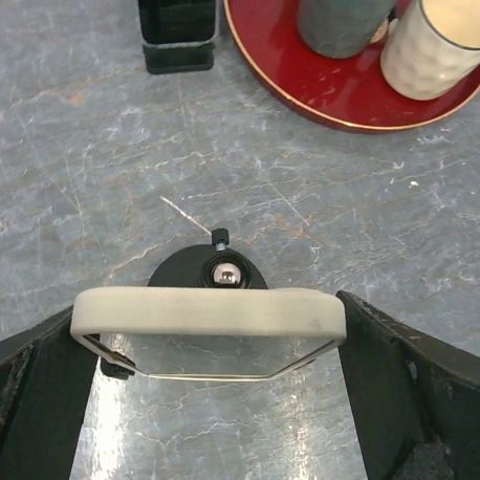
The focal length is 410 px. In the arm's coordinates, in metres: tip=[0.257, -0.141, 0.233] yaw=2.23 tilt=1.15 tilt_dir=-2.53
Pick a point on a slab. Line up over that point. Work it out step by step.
Slab: pixel (178, 36)
Spot straight below the gripper: (219, 304)
Gap right in the picture ≈ -0.024 m
Gap up in the picture ≈ 0.276 m
Picture right, in the arm's axes = (cos(yaw), sin(yaw)) = (cos(2.23), sin(2.23)) = (-0.612, 0.790)
Picture up, in the arm's axes = (-sin(yaw), cos(yaw)) = (-0.790, -0.612)
Move = gap right × picture right + gap up × picture up = -0.024 × (-0.612, 0.790) + 0.276 × (-0.790, -0.612) = (-0.203, -0.188) m
New position = tip + move = (0.257, -0.141) + (-0.203, -0.188) = (0.054, -0.329) m
Length of the move = √((-0.203)² + (-0.188)²) = 0.277 m
Lined up to begin with (within 0.02 m)? 0.277 ≥ 0.02, so no
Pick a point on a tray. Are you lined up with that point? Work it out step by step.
Tray: pixel (281, 79)
Spot straight below the gripper: (219, 304)
Gap right in the picture ≈ 0.083 m
Gap up in the picture ≈ 0.265 m
Picture right, in the arm's axes = (cos(yaw), sin(yaw)) = (cos(2.23), sin(2.23)) = (-0.612, 0.790)
Picture up, in the arm's axes = (-sin(yaw), cos(yaw)) = (-0.790, -0.612)
Move = gap right × picture right + gap up × picture up = 0.083 × (-0.612, 0.790) + 0.265 × (-0.790, -0.612) = (-0.260, -0.097) m
New position = tip + move = (0.257, -0.141) + (-0.260, -0.097) = (-0.003, -0.238) m
Length of the move = √((-0.260)² + (-0.097)²) = 0.278 m
Lined up (within 0.02 m)? 0.278 ≥ 0.02, so no
